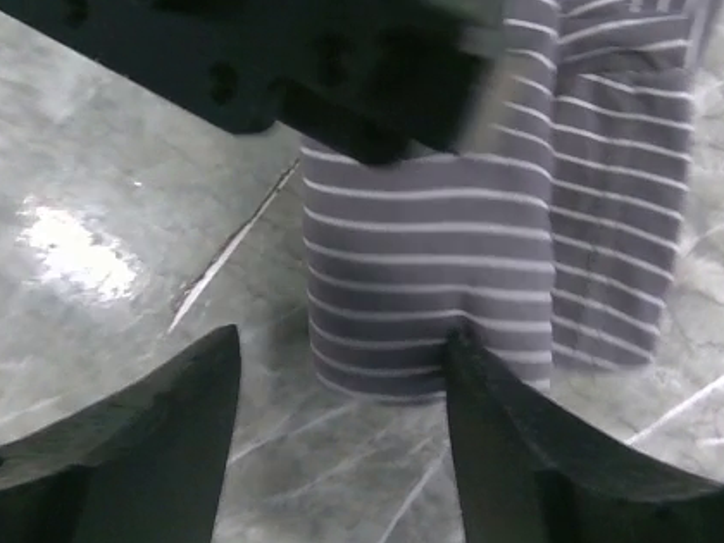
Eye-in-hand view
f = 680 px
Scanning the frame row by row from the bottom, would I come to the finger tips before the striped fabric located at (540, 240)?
yes

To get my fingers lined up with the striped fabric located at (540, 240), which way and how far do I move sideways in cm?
4.5 centimetres right

